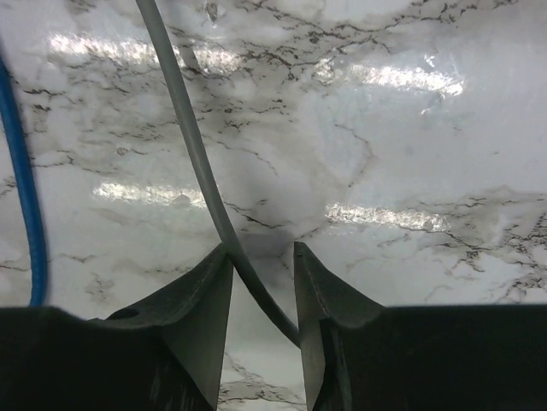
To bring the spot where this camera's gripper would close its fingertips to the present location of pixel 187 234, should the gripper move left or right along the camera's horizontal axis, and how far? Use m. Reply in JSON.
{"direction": "left", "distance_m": 0.036}

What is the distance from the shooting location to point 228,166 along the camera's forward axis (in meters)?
0.150

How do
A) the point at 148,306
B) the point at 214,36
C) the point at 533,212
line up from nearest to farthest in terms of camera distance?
the point at 148,306 → the point at 214,36 → the point at 533,212

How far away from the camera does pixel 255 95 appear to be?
140mm

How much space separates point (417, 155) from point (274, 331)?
0.367ft

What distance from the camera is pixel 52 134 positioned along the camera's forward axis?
0.146 meters

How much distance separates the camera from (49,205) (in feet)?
0.514

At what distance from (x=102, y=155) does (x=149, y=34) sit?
56mm

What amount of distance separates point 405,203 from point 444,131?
35 millimetres

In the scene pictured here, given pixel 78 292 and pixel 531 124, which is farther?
pixel 78 292

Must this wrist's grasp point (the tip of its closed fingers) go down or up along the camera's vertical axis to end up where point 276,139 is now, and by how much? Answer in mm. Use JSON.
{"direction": "up", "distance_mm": 49}

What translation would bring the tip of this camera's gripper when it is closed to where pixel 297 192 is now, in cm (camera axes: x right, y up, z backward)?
(1.6, 2.6, -0.3)

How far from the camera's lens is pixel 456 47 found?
13.3 cm

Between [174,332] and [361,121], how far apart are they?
0.112 meters

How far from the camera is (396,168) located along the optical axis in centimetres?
14.8

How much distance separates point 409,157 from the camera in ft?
0.481

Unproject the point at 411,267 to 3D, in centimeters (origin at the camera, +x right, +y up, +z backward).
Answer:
(6.6, -2.9, -16.3)

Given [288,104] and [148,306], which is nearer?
[148,306]

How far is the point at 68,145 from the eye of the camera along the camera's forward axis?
148mm

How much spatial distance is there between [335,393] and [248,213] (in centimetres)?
10.0

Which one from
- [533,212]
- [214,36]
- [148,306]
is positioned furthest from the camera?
[533,212]

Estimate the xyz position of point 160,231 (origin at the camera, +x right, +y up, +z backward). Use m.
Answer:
(-0.055, -0.012, -0.160)

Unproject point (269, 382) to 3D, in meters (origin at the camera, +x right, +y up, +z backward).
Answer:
(-0.003, -0.098, -0.187)

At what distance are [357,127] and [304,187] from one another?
34 mm

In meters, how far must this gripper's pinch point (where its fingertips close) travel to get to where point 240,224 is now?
0.018

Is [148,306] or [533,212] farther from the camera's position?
[533,212]

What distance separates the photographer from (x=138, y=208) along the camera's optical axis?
0.513 feet
